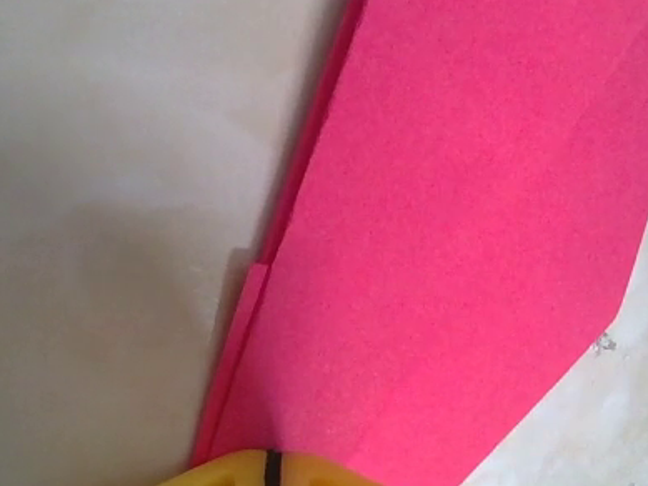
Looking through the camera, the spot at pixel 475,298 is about 110 mm away.
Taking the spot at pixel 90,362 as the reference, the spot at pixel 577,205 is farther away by 49 mm.
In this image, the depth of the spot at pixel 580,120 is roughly 115 mm.
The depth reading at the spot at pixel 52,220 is 66 mm.
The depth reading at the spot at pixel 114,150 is 68 mm.
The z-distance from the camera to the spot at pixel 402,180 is 92 mm.
